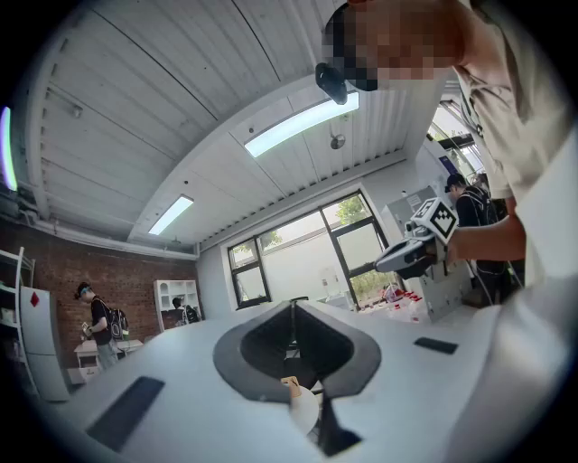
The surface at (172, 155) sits 119.0 cm from the camera.
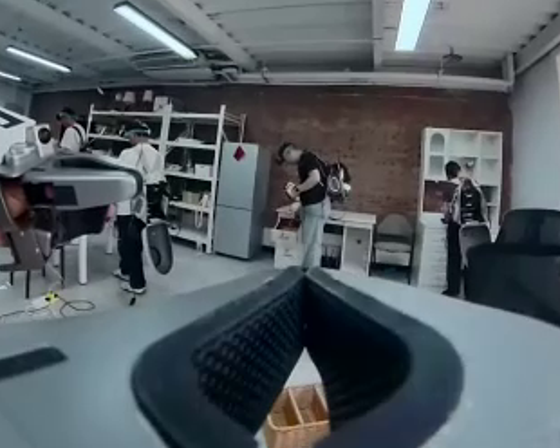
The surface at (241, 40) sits 307.9 cm from the camera.
